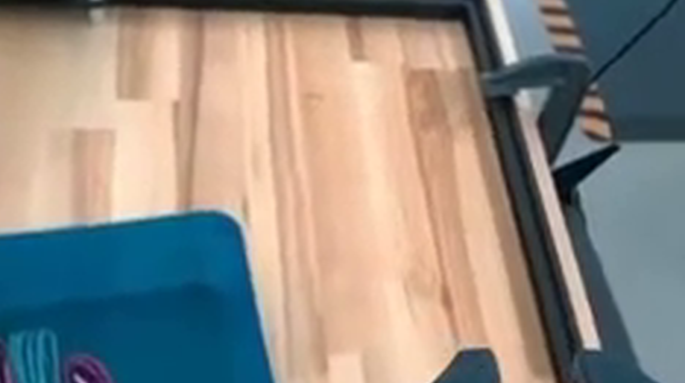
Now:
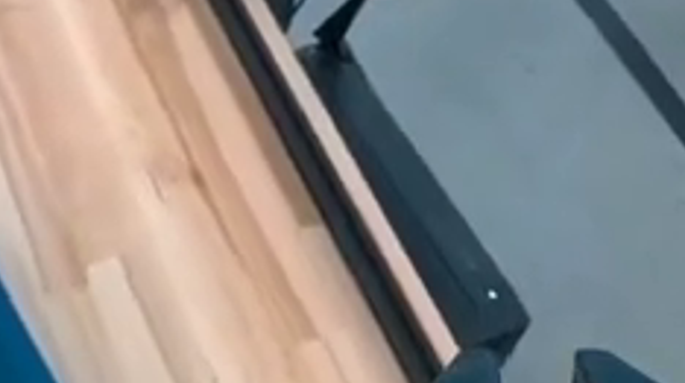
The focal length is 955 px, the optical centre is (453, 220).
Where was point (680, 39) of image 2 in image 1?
out of view
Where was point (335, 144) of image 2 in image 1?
[581, 303]
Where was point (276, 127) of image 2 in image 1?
[529, 271]
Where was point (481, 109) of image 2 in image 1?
[672, 279]
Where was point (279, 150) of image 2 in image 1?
[527, 294]
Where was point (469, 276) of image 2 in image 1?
out of view
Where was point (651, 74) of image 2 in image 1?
out of view
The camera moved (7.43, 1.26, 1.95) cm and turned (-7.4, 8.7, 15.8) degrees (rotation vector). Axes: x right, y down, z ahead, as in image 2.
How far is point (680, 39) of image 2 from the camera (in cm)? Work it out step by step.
In image 1: out of view, so can't triangulate
Estimated depth ≈ 216.5 cm
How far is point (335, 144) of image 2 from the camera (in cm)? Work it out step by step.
In image 1: (581, 303)
Lens distortion: small
With the camera's turn undone = (581, 303) rotated by (7.4, -8.7, -15.8) degrees = (437, 163)
Shift in x = 437 − 335 = 102 px
Pixels from centre = 437 − 453 = -16 px
Depth = (focal length × move right − pixels from centre × move ahead) / shift = (955 × 7.43 − (-16) × 1.95) / 102 = (7095.65 − (-31.2)) / 102 = 7126.85 / 102 = 69.9 cm
